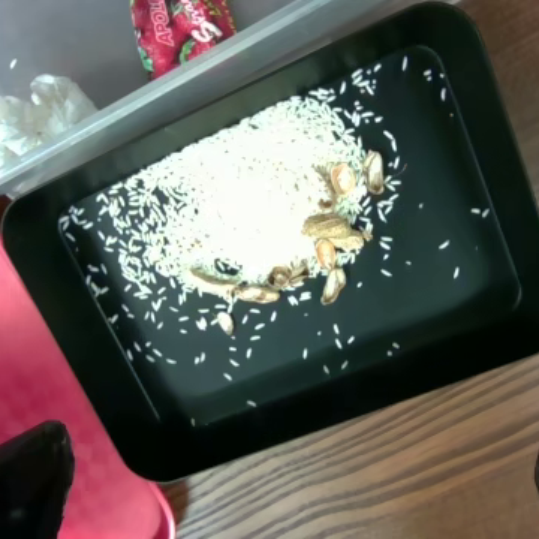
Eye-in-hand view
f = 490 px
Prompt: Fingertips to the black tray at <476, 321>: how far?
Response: 22.7 centimetres.

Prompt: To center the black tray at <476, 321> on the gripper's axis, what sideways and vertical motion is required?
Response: Right: 10.4 centimetres, down: 8.1 centimetres.

